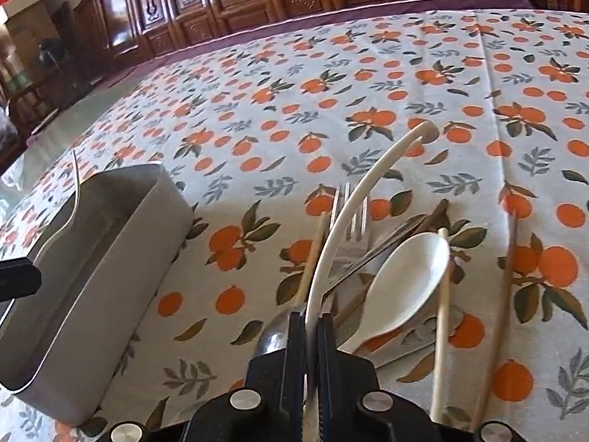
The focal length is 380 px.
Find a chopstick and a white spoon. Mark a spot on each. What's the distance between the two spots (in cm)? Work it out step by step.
Chopstick: at (440, 407), depth ≈ 15.2 cm
White spoon: at (410, 277), depth ≈ 19.5 cm
Difference in the image plane ≈ 5.6 cm
Depth difference = 19.5 - 15.2 = 4.3 cm
Total distance = sqrt(difference in the image plane^2 + depth difference^2) = sqrt(5.6^2 + 4.3^2) = 7.1 cm
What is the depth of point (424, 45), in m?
0.439
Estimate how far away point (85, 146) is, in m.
0.578
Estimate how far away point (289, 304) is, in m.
0.222
